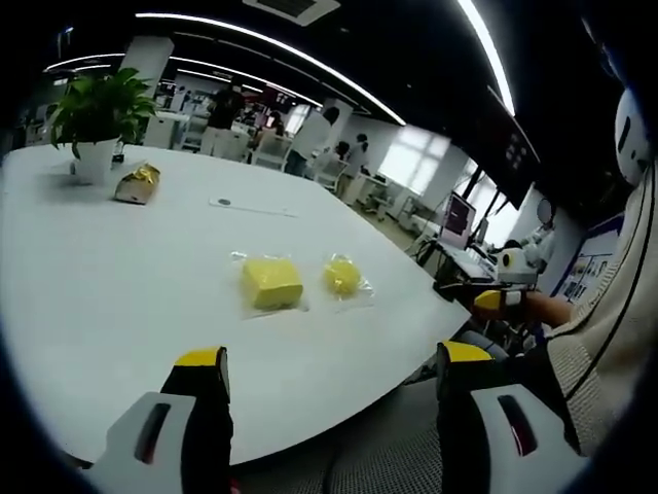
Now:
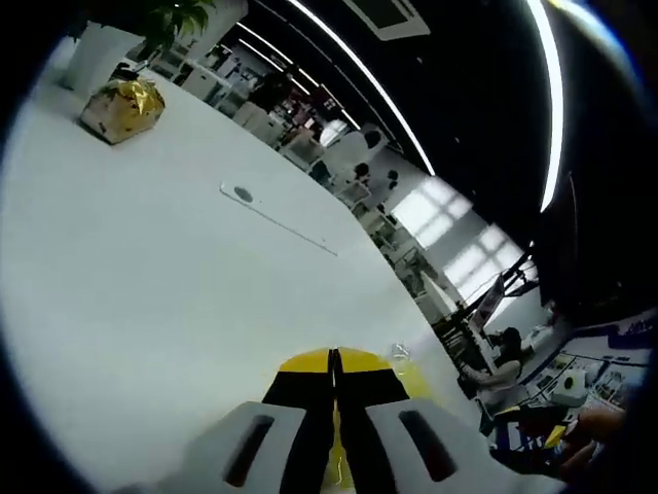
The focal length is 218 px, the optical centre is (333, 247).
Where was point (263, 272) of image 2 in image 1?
[244, 233]
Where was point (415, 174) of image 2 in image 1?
[389, 129]
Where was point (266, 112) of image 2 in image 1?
[228, 129]
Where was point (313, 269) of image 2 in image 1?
[276, 227]
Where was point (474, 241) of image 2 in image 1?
[463, 173]
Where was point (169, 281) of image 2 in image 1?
[200, 244]
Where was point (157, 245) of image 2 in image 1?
[191, 234]
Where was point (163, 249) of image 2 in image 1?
[194, 234]
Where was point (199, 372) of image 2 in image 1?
[218, 268]
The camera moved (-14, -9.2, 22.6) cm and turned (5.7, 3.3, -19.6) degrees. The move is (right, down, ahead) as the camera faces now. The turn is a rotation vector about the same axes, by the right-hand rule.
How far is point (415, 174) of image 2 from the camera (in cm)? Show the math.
Match in image 1: (389, 129)
Lens distortion: too large to triangulate
Depth ~ 570.7 cm
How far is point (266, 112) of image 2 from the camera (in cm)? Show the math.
Match in image 1: (228, 129)
Lens distortion: too large to triangulate
Depth ~ 223.1 cm
